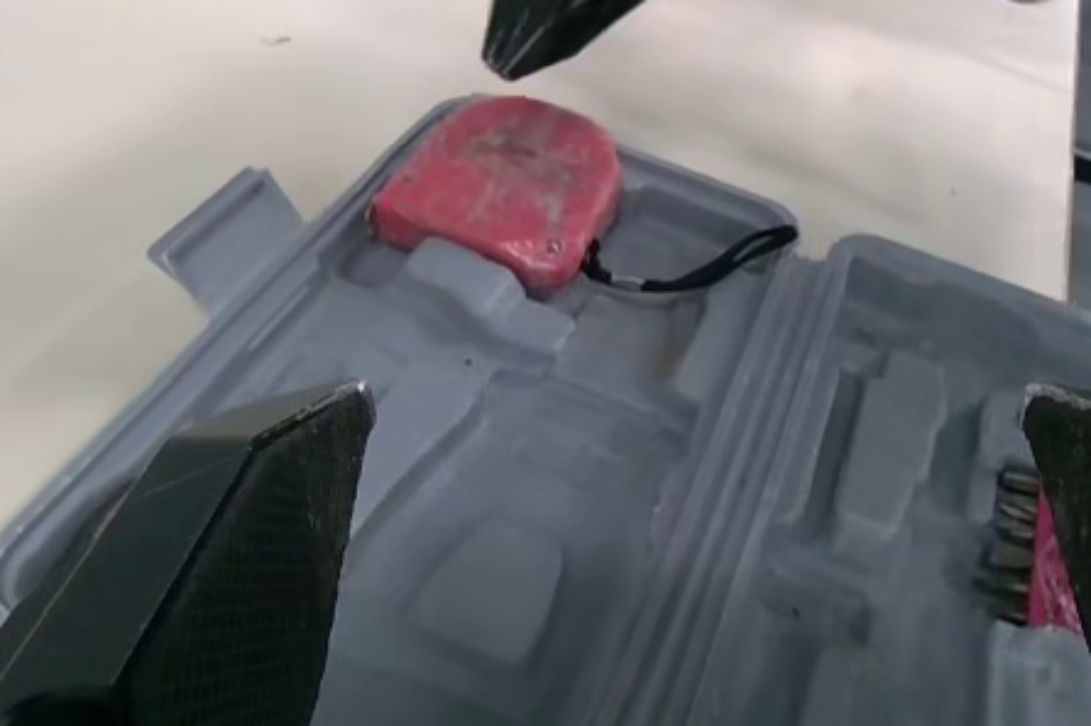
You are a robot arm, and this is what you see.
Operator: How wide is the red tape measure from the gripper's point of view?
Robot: 2.4 inches
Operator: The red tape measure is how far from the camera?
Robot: 10.8 inches
